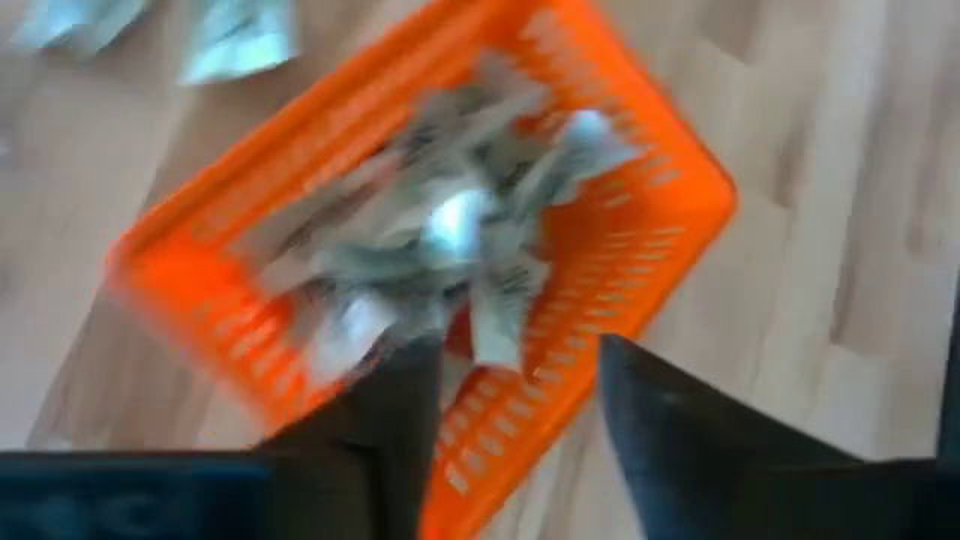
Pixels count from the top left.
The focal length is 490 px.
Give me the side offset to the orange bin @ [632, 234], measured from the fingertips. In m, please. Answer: Right 0.049 metres.
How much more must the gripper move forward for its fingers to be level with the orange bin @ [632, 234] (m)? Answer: About 0.092 metres.
